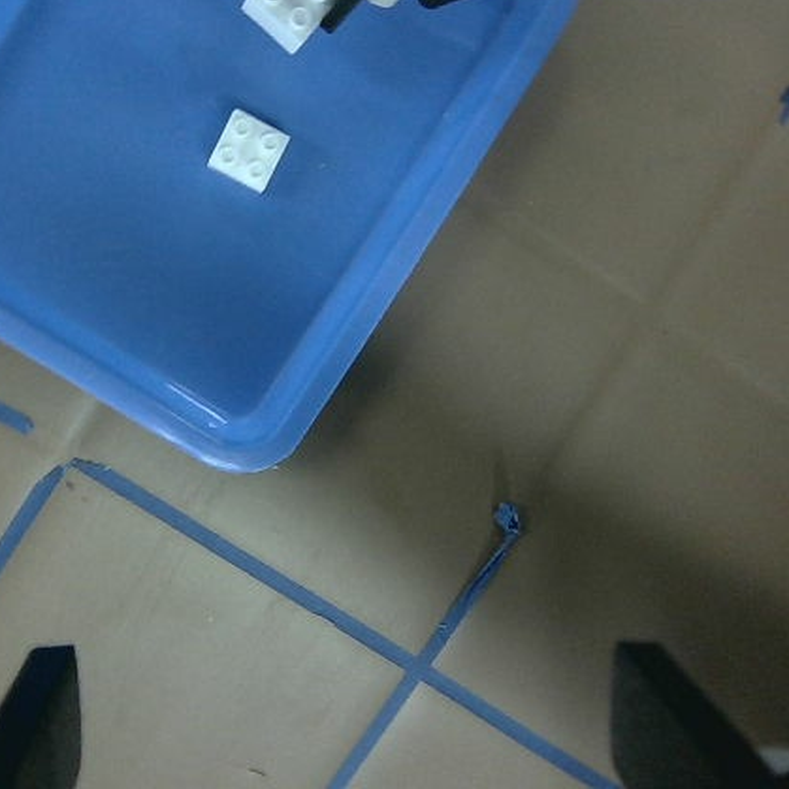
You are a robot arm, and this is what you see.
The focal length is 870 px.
Distance from the claw tips to the blue tray located at (27, 177) is estimated at thirty-seven centimetres.
Distance from the claw tips to the block located at (249, 149) is estimated at thirty-five centimetres.
